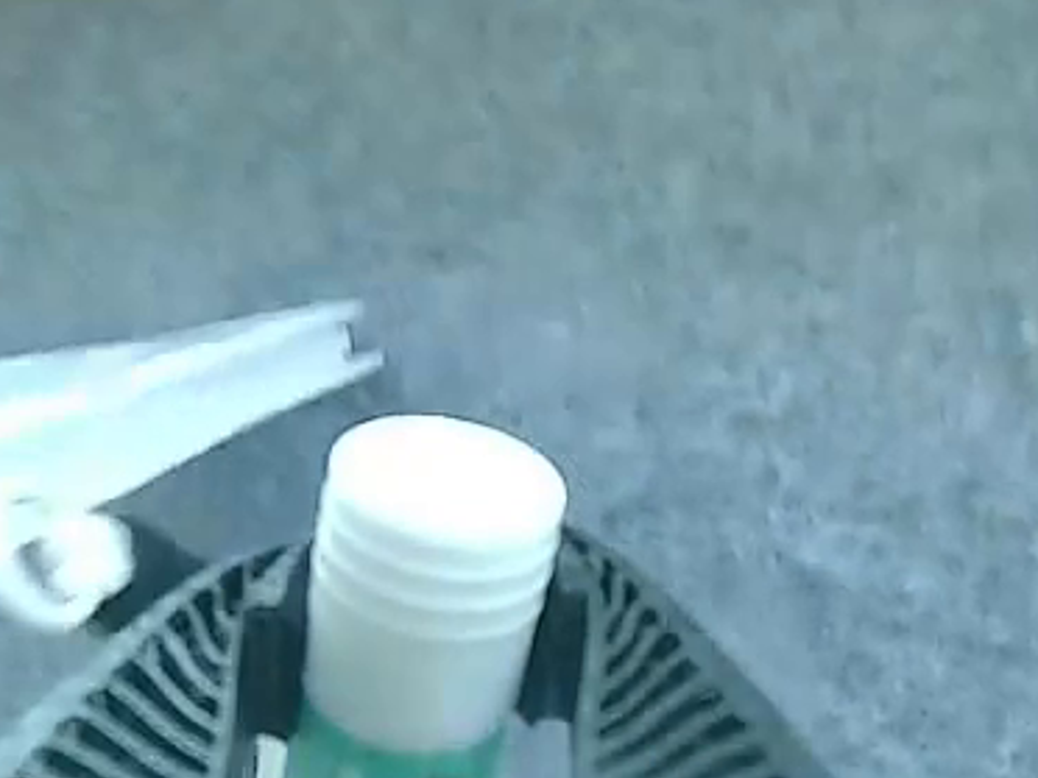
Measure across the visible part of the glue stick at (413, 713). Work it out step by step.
Real size: about 1.9 cm
Opposite edges: (305, 696), (500, 728)
Size in the image = sqrt((500 - 305)^2 + (728 - 696)^2) = 198 px
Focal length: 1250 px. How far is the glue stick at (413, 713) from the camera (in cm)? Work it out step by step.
Distance = focal length * real size / size in the image = 1250 * 1.9 / 198 = 12.0 cm
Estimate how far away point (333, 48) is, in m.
0.42
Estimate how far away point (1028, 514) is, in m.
0.28
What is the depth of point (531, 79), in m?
0.38
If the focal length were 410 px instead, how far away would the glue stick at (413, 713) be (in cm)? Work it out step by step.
Distance = focal length * real size / size in the image = 410 * 1.9 / 198 = 3.9 cm
